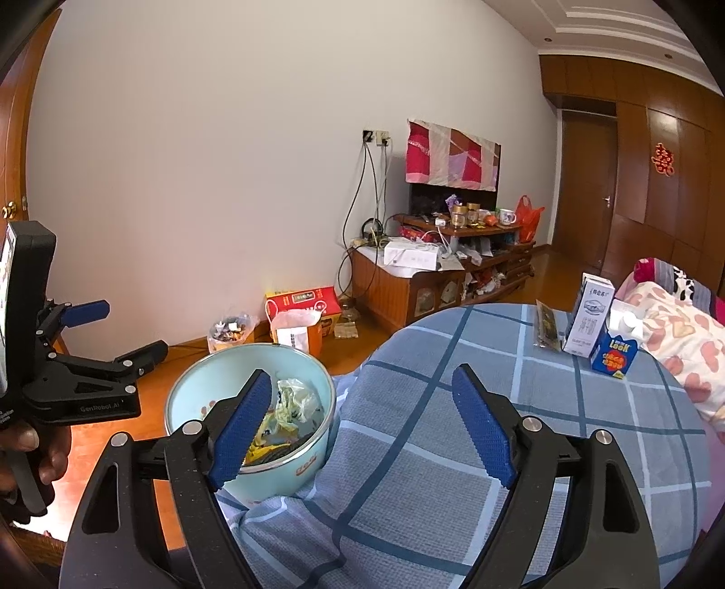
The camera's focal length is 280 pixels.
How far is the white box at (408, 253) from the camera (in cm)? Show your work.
Actual size ≈ 24.2 cm
Edges: (384, 251), (437, 257)
Apparent size = √((437 − 384)² + (257 − 251)²) = 53 px
Distance from the camera = focal length × actual size ÷ apparent size = 280 × 24.2 ÷ 53 = 127.8 cm
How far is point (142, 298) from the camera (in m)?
1.077
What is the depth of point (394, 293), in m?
1.387
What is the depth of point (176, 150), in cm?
93.4
